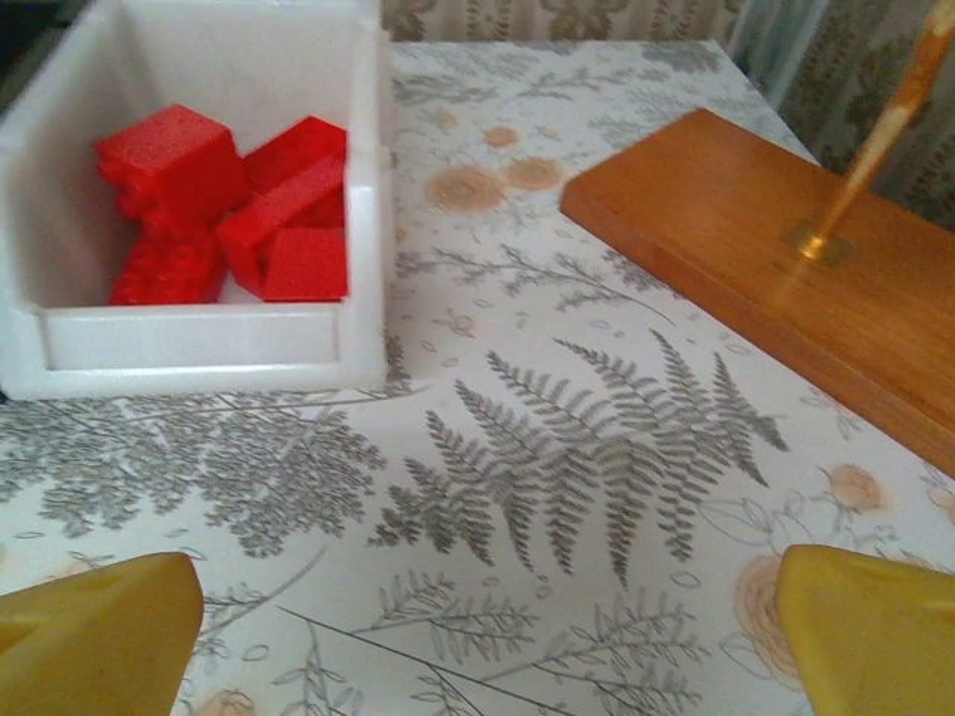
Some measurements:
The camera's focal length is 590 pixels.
Wrist camera up/down from the tool axis toward the white bin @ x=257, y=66 ... Up
